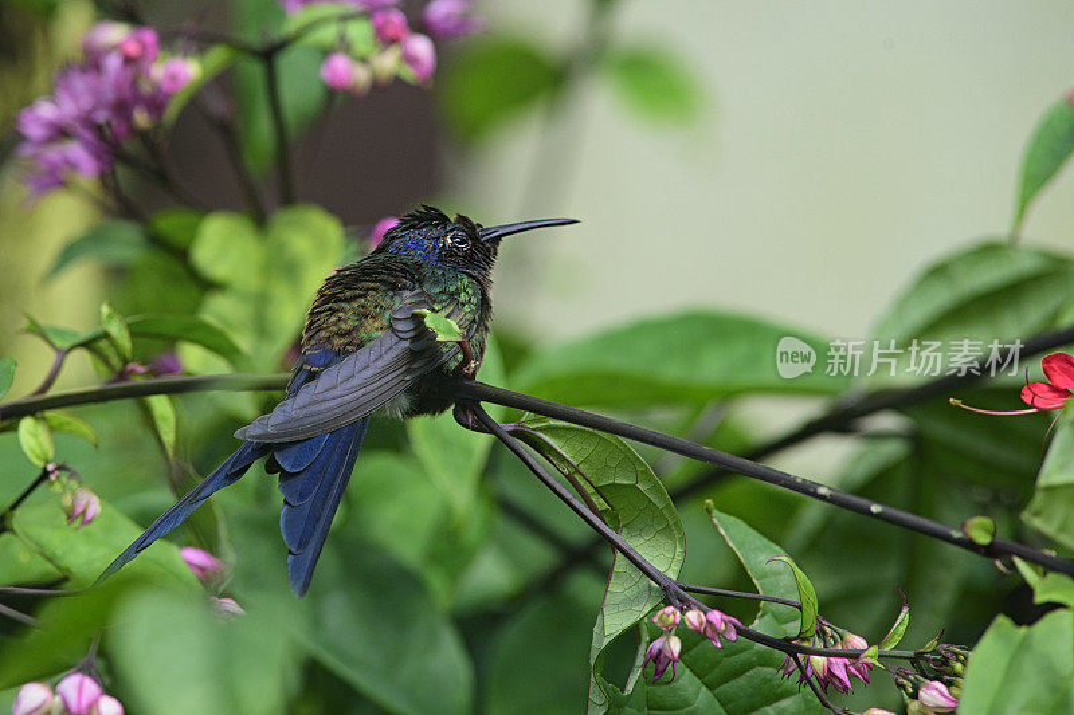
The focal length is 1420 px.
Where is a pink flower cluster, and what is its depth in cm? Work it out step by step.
Location: (98, 105)
Opposite edges: (26, 181), (159, 43)
Apparent span = √((159 - 26)² + (181 - 43)²) = 192 px
True span ≈ 5.5 cm
Depth = focal length × true span / apparent span = 1420 × 5.5 / 192 = 40.7 cm
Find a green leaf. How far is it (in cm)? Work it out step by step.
Location: (674, 362)
Opposite edges: (516, 373), (824, 352)
Apparent span = √((824 - 516)² + (373 - 352)²) = 309 px
True span ≈ 9.0 cm
Depth = focal length × true span / apparent span = 1420 × 9.0 / 309 = 41.4 cm
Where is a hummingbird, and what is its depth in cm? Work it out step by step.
Location: (360, 370)
Opposite edges: (106, 576), (481, 226)
Apparent span = √((481 - 106)² + (576 - 226)²) = 513 px
True span ≈ 9.6 cm
Depth = focal length × true span / apparent span = 1420 × 9.6 / 513 = 26.6 cm
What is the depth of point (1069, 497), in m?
0.266
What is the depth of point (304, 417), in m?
0.245
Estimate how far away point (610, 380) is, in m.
0.394
